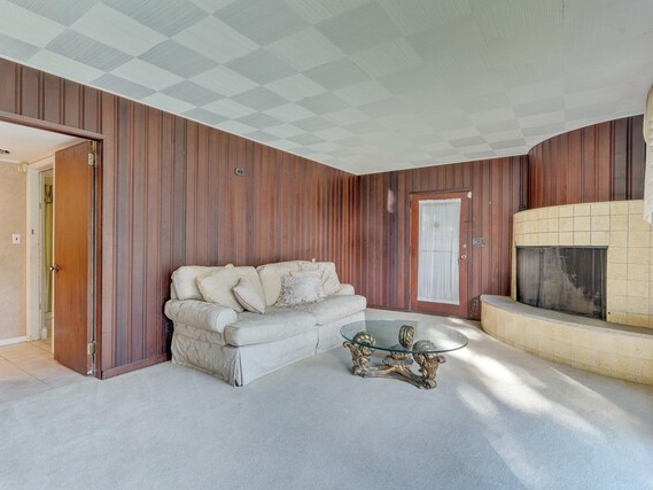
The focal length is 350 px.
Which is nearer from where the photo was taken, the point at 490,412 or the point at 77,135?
the point at 490,412

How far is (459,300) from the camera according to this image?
546cm

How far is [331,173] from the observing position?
5849 mm

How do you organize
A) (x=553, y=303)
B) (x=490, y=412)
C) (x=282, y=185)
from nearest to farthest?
1. (x=490, y=412)
2. (x=553, y=303)
3. (x=282, y=185)

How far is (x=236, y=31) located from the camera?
213cm

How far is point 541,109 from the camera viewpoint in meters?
3.34

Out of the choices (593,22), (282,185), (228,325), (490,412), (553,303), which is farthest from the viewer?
(282,185)

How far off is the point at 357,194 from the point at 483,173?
6.90 ft

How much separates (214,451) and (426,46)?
274 cm

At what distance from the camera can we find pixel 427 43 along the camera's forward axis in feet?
7.34

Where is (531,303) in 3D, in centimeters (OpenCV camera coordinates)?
(244, 70, 421)

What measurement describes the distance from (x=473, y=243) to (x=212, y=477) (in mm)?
4694

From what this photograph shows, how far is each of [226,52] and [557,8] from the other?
1.96 m

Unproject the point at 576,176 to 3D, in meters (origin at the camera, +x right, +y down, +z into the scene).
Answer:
(2.74, -0.75, 3.89)

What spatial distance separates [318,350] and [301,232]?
6.86ft

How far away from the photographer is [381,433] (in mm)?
2137

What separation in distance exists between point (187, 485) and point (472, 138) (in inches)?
166

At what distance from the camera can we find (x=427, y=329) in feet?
11.0

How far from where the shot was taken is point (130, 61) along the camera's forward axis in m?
2.46

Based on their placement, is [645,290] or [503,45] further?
[645,290]

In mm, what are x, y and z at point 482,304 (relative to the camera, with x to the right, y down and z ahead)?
(2069, 793, 4700)

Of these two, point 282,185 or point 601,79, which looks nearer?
point 601,79

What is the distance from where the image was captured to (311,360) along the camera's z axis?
3.42m
